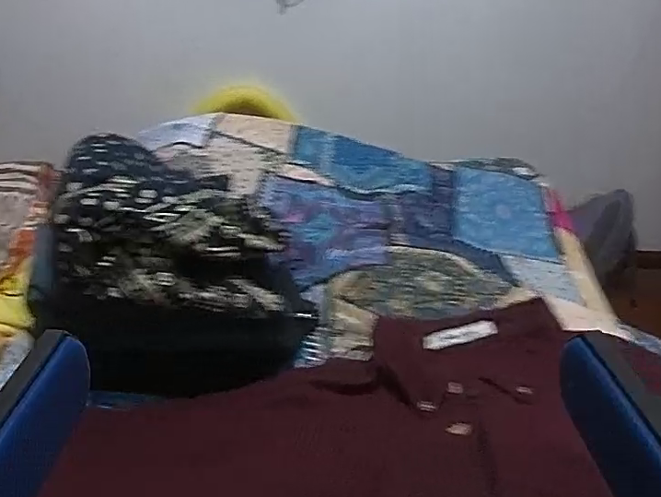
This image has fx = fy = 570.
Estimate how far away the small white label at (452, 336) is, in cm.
57.8
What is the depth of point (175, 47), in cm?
150.6
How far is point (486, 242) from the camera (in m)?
0.89
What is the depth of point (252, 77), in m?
1.56
